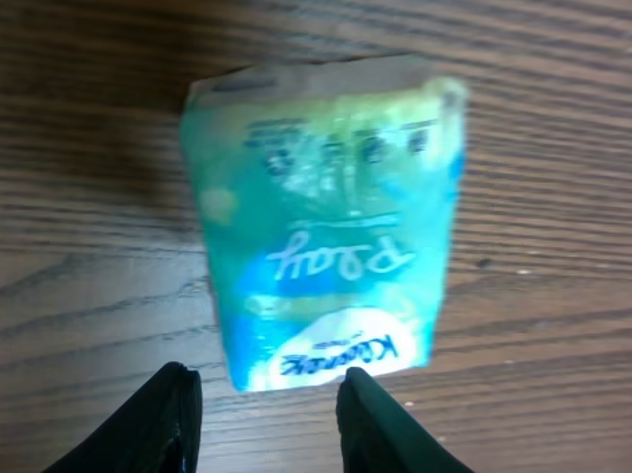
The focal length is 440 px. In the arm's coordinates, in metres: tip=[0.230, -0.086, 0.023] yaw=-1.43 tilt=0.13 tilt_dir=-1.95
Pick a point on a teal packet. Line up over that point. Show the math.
Teal packet: at (323, 144)
Spot straight below the gripper: (258, 362)
Offset right in the image ≈ 0.011 m
Offset up in the image ≈ 0.052 m
Image right, in the arm's axes = (cos(yaw), sin(yaw)) = (cos(-1.43), sin(-1.43)) = (0.140, -0.990)
Image up, in the arm's axes = (-sin(yaw), cos(yaw)) = (0.990, 0.140)
Move = offset right × image right + offset up × image up = 0.011 × (0.140, -0.990) + 0.052 × (0.990, 0.140) = (0.053, -0.004) m
Target = tip + move = (0.230, -0.086) + (0.053, -0.004) = (0.283, -0.090) m
Distance to move = √(0.053² + (-0.004)²) = 0.053 m
Already lined up (within 0.02 m)? 0.053 ≥ 0.02, so no
